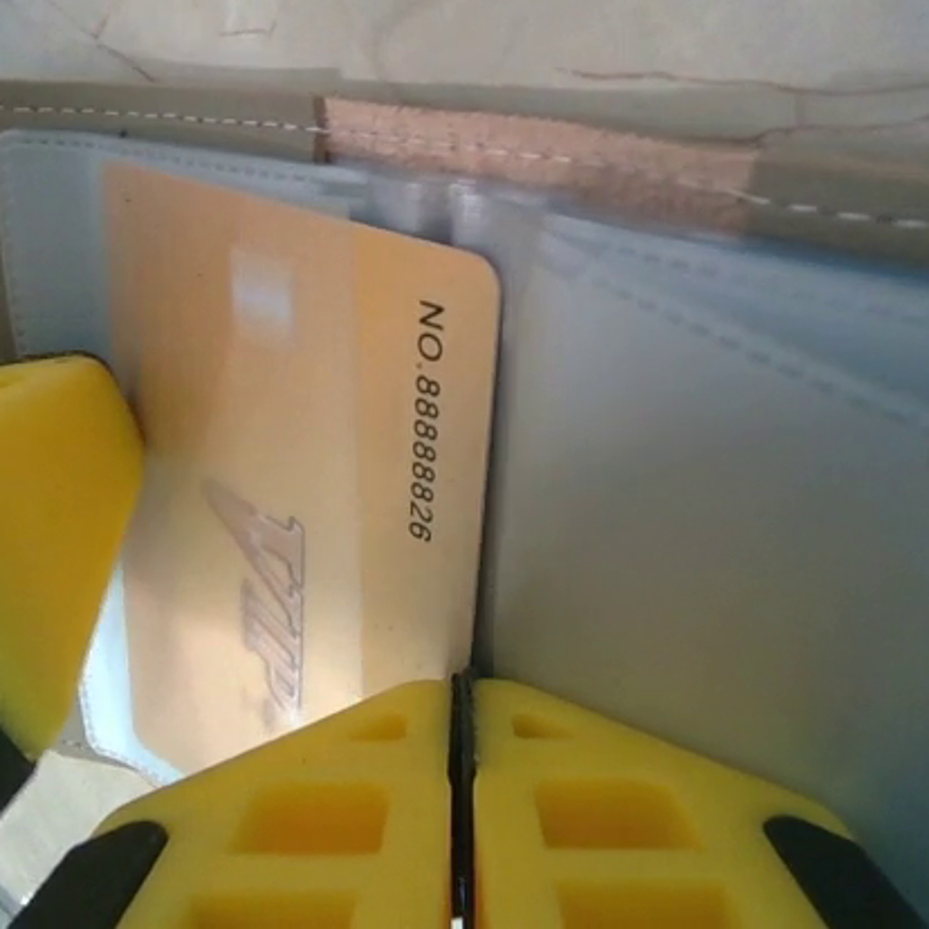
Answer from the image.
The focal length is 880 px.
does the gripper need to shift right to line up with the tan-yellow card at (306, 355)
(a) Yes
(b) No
b
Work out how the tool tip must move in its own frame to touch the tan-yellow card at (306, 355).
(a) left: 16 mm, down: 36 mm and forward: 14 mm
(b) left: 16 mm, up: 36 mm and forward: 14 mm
b
